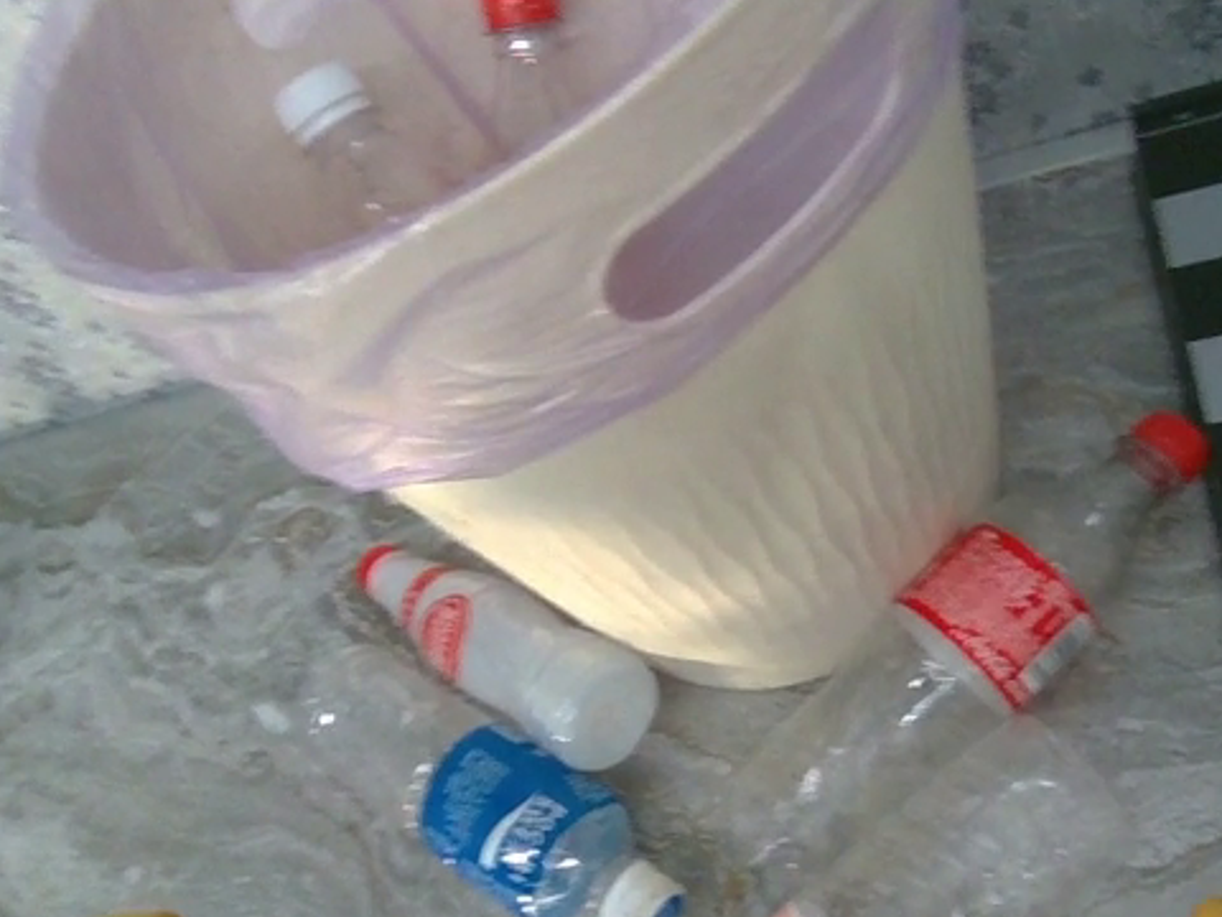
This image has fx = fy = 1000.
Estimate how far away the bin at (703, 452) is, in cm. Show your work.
Actual size ≈ 25.0 cm
Edges: (133, 327), (986, 327)
Size in pixels = 986 - 133 = 853 px
Depth = focal length × actual size / size in pixels = 1000 × 25.0 / 853 = 29.3 cm
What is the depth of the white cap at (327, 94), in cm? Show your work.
Actual size ≈ 3.2 cm
Edges: (282, 124), (354, 77)
Size in pixels = √((354 - 282)² + (124 - 77)²) = 86 px
Depth = focal length × actual size / size in pixels = 1000 × 3.2 / 86 = 37.2 cm
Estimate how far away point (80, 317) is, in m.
0.703
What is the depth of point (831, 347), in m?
0.271
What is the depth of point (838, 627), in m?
0.402
